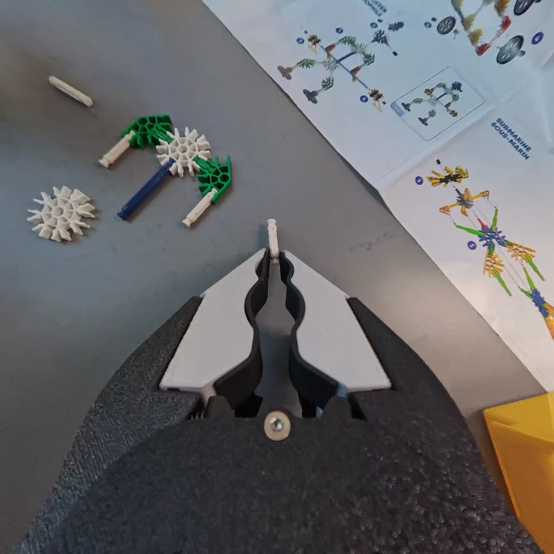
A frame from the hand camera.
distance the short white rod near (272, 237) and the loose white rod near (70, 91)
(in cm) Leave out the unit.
18.9
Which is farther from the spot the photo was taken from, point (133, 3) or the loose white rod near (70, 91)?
point (133, 3)
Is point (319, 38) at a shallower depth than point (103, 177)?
No
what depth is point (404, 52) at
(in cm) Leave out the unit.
20.5
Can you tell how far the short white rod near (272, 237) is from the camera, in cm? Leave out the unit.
15.5
